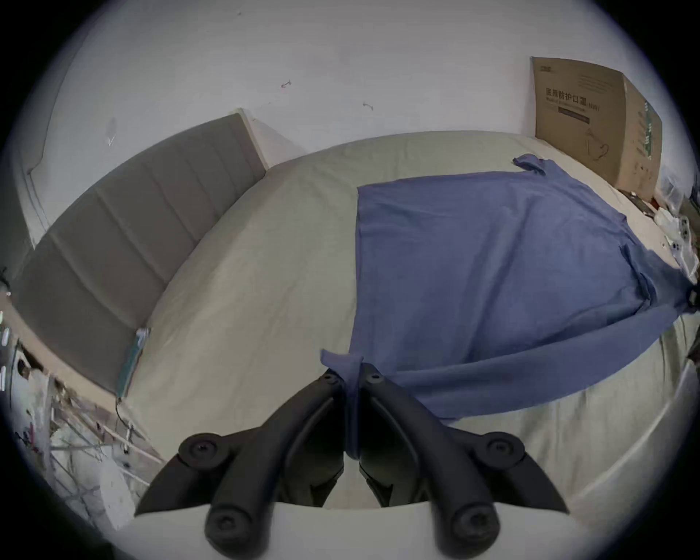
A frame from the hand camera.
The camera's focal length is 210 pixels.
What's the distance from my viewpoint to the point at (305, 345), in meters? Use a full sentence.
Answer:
The point at (305, 345) sits 0.21 meters from the camera.
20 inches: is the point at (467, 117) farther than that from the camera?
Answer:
Yes
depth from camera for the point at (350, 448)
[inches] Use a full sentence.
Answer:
The distance between the lens and the point at (350, 448) is 3 inches.
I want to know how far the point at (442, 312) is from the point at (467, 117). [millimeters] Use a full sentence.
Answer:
A string stretched from the point at (442, 312) to the point at (467, 117) would measure 1077 millimeters.
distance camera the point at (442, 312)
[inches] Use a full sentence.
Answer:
The point at (442, 312) appears at a camera distance of 8 inches.
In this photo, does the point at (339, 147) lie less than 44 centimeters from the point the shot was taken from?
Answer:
No
